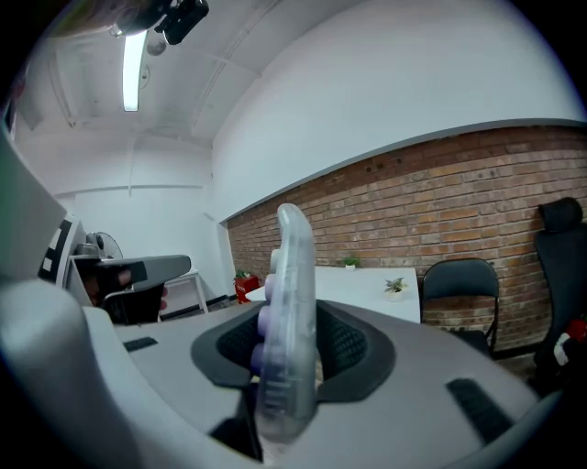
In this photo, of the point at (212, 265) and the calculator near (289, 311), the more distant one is the point at (212, 265).
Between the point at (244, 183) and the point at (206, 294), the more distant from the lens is the point at (206, 294).
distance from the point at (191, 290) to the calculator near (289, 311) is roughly 2.54 metres
